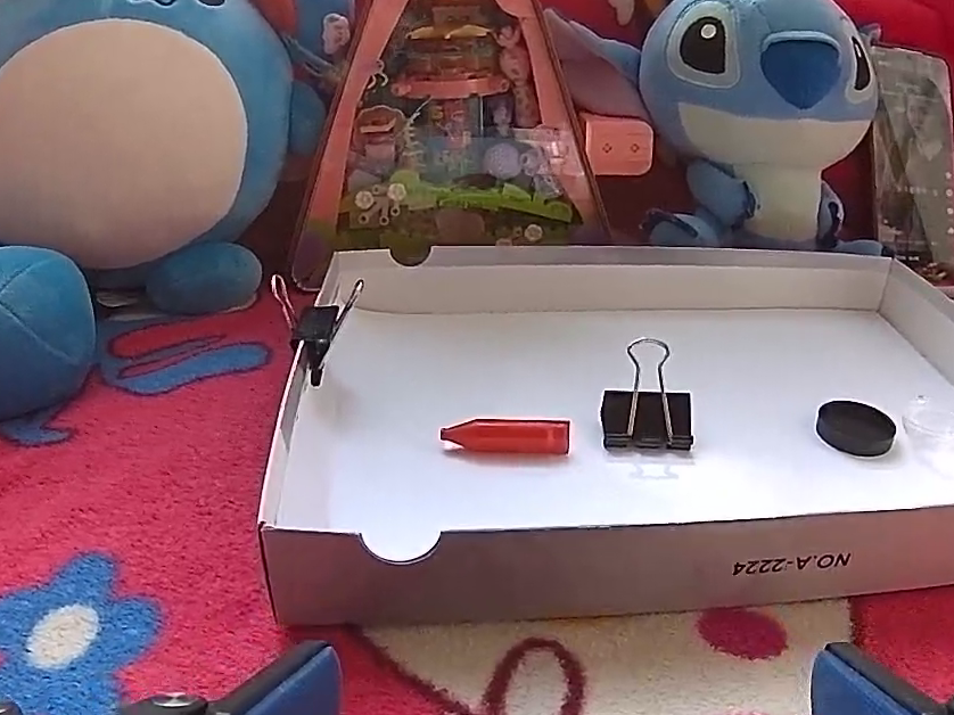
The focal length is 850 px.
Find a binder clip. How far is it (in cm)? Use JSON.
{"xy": [633, 420], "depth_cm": 31.3}
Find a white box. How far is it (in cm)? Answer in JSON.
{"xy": [368, 553], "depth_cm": 21.2}
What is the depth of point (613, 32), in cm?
50.4
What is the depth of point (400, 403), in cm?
33.0
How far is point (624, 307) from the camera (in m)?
0.428
